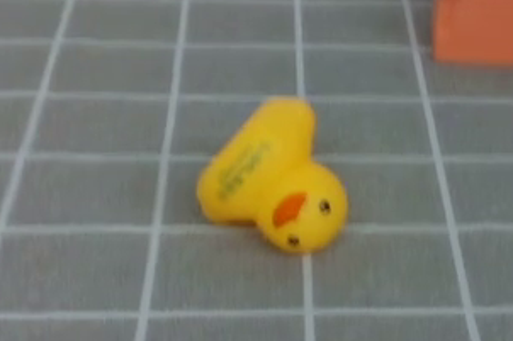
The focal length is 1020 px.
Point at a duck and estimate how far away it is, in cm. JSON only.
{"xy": [264, 180], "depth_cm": 31.4}
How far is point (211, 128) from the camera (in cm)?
38.7
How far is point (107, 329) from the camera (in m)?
0.304
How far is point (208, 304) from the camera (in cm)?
31.4
